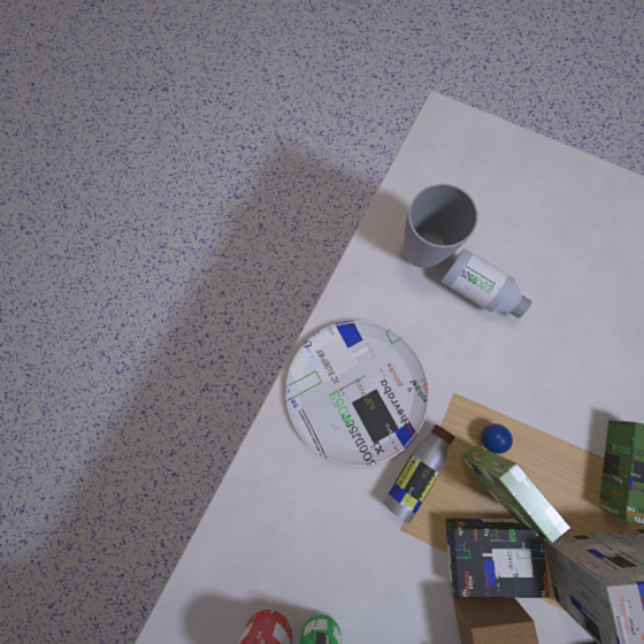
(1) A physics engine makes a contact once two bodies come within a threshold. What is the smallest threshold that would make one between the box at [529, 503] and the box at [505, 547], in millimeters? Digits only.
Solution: 17
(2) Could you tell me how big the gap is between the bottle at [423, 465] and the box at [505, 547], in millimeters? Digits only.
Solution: 43
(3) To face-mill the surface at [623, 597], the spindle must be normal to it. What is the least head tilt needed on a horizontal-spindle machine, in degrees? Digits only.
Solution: 90
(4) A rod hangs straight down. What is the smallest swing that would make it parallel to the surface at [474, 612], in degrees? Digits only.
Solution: 0
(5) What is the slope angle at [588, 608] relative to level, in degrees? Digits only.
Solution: 90
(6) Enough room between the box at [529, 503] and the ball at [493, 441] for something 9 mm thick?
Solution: No.
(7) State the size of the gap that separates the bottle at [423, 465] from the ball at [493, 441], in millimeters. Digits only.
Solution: 35
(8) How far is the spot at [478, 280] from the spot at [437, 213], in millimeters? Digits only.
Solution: 111
